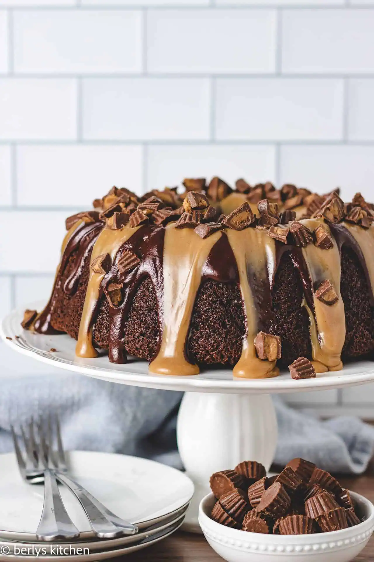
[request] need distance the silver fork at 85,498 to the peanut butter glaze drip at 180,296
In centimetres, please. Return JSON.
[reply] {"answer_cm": 15.1}
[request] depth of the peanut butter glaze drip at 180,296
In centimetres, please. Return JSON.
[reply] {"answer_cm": 69.5}
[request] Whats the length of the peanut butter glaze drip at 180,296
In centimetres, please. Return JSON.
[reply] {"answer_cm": 9.7}
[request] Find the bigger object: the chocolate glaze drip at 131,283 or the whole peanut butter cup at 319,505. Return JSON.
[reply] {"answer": "chocolate glaze drip"}
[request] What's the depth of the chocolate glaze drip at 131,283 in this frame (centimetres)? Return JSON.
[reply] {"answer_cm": 71.4}
